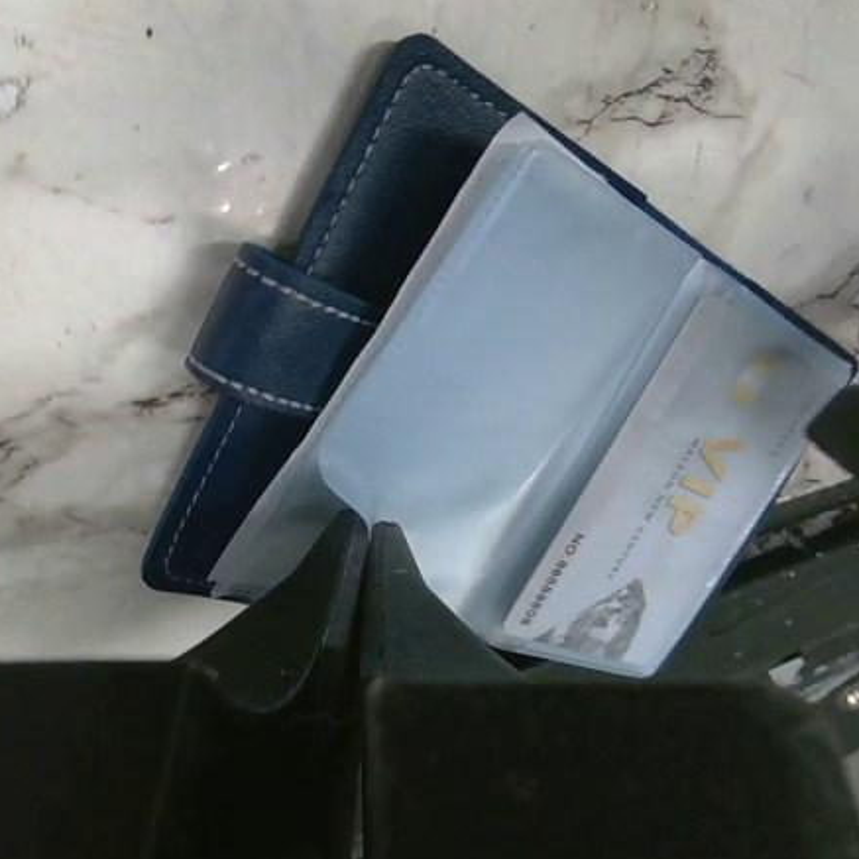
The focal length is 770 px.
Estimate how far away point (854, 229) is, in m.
0.183
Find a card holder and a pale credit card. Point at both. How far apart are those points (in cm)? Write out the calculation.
Card holder: at (287, 325), depth: about 11.9 cm
Pale credit card: at (712, 437), depth: about 17.3 cm
Offset in the image plane: about 9.0 cm
Depth offset = 17.3 - 11.9 = 5.4 cm
Total distance = sqrt(offset in the image plane^2 + depth offset^2) = sqrt(9.0^2 + 5.4^2) = 10.5 cm
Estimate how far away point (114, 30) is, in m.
0.103
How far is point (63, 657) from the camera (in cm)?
14.7
